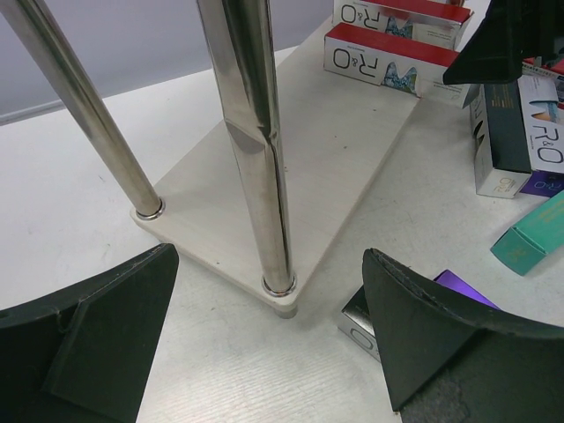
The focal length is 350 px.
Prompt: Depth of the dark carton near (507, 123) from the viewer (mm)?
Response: The depth is 415 millimetres.

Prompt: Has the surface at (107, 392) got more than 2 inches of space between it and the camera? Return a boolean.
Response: true

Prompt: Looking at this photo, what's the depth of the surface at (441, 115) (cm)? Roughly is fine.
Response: 50 centimetres from the camera.

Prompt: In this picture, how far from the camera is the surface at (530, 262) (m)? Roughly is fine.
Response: Its depth is about 0.33 metres.

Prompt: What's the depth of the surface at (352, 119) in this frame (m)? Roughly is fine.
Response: The surface at (352, 119) sits about 0.41 metres away.

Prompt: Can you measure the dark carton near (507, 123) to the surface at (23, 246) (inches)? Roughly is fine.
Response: Looks like 24 inches.

